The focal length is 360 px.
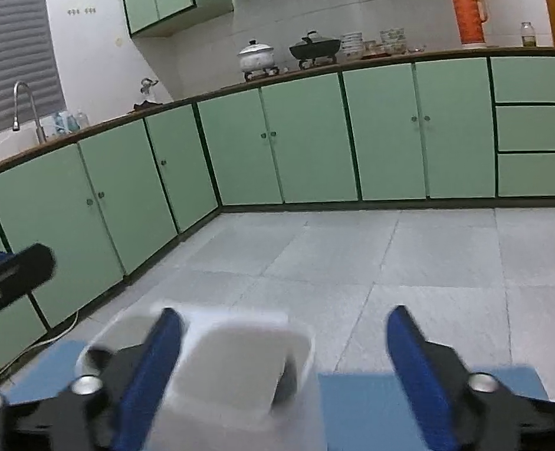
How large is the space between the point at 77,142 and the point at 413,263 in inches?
59.47

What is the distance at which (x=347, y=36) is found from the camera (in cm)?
168.7

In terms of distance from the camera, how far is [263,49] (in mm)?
2018

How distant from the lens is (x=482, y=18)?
4.390 feet

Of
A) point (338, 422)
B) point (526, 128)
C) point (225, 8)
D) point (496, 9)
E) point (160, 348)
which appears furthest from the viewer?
point (225, 8)

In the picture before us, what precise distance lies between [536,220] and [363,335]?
3.459 ft

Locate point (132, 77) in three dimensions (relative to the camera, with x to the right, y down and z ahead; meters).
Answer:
(-1.037, -1.046, 2.283)

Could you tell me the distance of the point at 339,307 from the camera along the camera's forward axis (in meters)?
1.209

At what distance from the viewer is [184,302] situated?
143.8cm

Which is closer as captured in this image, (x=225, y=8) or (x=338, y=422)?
(x=338, y=422)

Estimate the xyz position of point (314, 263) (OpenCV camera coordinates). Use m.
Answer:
(0.157, 0.160, 1.526)

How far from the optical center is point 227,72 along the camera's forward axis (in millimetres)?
2505

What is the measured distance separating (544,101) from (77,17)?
2696 mm

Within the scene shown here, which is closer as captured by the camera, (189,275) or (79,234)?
(79,234)

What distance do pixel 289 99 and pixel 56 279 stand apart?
143.8 cm

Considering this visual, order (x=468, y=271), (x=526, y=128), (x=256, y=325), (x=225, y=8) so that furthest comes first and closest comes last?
(x=225, y=8) > (x=526, y=128) > (x=468, y=271) > (x=256, y=325)

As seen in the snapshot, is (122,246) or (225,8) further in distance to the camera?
(225,8)

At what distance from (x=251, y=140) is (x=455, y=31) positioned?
1.396m

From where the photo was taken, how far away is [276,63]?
2.291m

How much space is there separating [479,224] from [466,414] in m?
1.670

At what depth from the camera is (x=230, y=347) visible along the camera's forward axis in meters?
0.209

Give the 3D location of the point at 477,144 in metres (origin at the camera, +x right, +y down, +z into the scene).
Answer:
(0.944, -0.382, 1.500)

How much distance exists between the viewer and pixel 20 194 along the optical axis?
46.34 inches
